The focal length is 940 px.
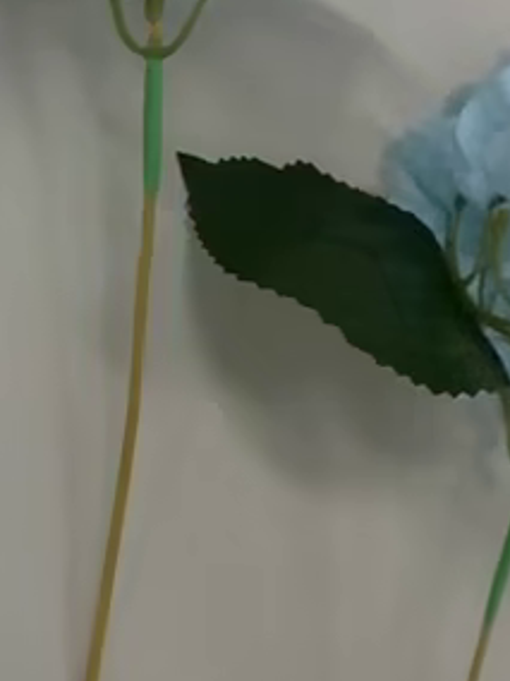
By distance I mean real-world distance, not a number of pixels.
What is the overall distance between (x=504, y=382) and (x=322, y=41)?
0.388 ft

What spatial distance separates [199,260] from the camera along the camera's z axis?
267 millimetres

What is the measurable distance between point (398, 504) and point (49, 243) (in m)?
0.146

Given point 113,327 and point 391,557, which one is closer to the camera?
point 113,327

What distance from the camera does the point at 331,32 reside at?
0.987 ft

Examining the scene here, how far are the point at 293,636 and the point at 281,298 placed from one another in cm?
10.2

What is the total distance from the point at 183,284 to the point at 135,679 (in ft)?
0.360

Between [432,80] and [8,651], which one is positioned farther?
[432,80]

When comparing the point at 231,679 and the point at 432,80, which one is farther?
the point at 432,80

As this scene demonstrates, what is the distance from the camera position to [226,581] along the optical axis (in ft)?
0.880

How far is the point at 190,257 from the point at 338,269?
0.041 meters

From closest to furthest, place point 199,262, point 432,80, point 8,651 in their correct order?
point 8,651 → point 199,262 → point 432,80

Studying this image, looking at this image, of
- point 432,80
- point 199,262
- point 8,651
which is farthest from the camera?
point 432,80

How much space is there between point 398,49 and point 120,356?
0.145m

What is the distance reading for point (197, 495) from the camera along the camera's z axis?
26.3 centimetres

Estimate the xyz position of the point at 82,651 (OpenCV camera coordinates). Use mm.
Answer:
(-45, 82, 239)

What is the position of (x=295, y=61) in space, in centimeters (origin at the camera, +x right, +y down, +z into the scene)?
(1.2, -8.4, 29.2)

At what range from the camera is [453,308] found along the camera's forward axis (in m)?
0.266

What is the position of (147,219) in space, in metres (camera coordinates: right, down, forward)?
(-0.029, -0.032, 0.252)

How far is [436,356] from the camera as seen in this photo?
260 mm

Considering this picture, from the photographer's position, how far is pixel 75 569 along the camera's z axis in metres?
0.239

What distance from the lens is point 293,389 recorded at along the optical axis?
0.939 feet

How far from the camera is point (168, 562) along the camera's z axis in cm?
25.7
